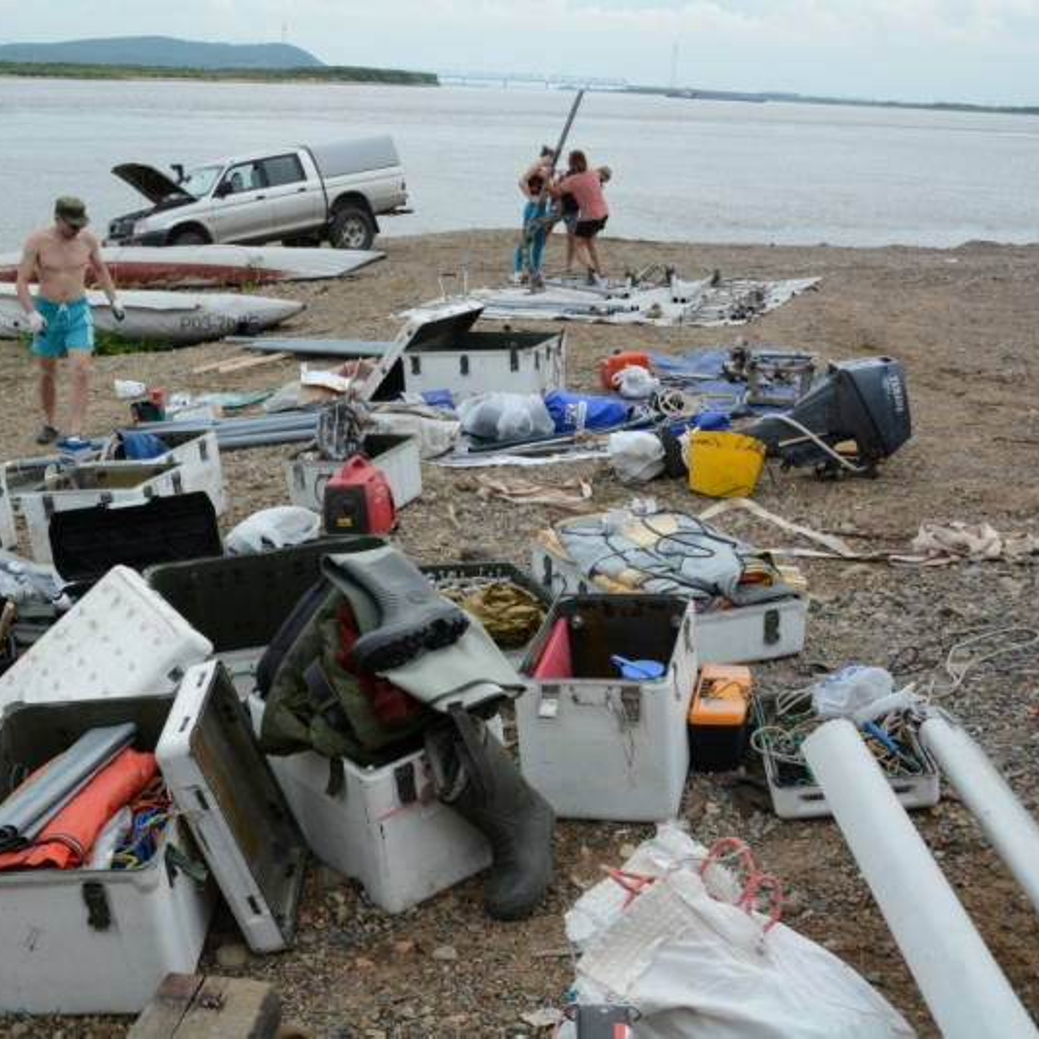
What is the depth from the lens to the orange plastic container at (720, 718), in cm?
407.8
